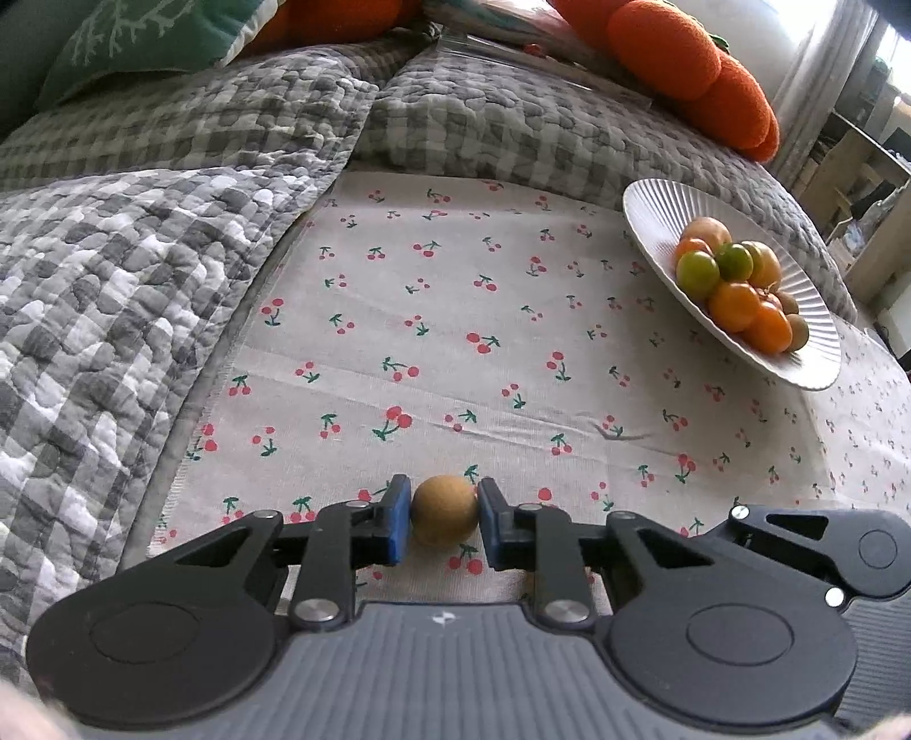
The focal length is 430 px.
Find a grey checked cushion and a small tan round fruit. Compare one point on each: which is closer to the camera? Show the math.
Grey checked cushion: pixel (454, 114), depth ≈ 27.3 cm
Small tan round fruit: pixel (444, 504), depth ≈ 13.8 cm
Depths: 13.8 < 27.3
Answer: small tan round fruit
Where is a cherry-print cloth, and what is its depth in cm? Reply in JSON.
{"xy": [472, 330], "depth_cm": 22.3}
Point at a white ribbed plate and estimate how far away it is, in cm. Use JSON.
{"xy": [659, 209], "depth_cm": 28.1}
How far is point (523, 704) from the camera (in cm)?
4.1
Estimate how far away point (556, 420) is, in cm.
20.0
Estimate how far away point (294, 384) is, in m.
0.190
